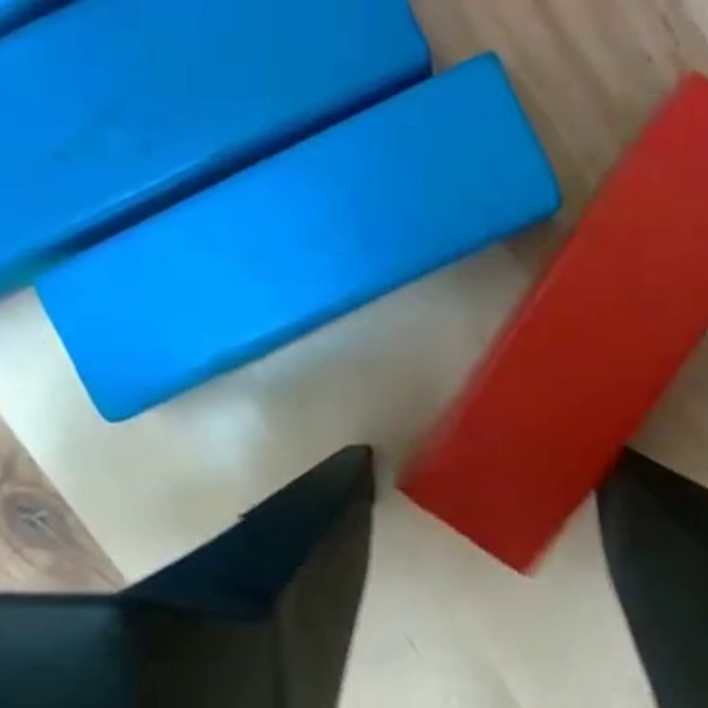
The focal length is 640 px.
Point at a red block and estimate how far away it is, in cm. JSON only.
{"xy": [610, 374], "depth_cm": 9.1}
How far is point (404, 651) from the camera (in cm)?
11.2
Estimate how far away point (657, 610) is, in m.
0.08
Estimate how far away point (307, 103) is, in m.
0.09
